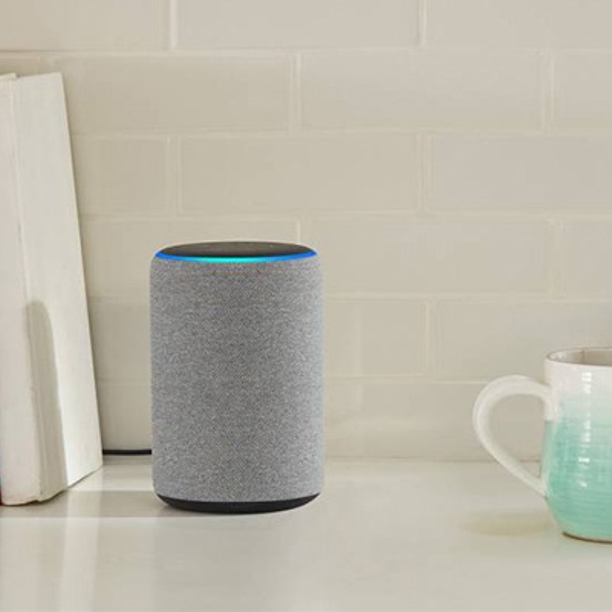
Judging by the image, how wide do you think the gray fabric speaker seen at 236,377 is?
Around 0.10 m
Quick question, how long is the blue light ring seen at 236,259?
Around 0.09 m
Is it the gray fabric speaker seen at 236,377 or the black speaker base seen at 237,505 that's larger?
The gray fabric speaker
